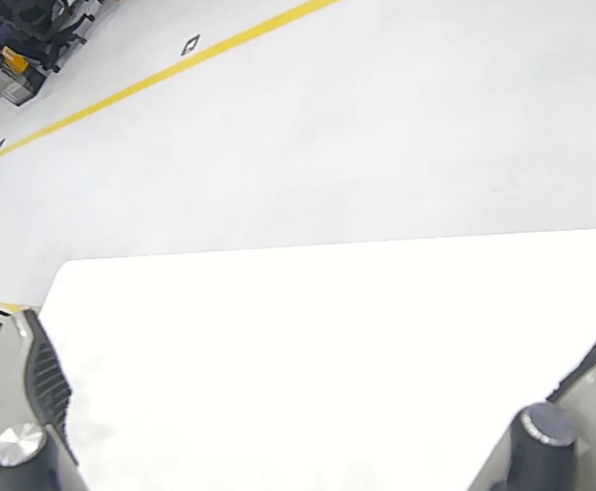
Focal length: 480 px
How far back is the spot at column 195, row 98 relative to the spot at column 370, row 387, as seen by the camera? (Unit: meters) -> 1.88 meters
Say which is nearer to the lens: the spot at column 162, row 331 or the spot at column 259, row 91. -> the spot at column 162, row 331
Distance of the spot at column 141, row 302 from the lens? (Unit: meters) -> 0.62 meters
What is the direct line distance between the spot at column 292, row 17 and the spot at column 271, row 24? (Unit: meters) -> 0.12 meters
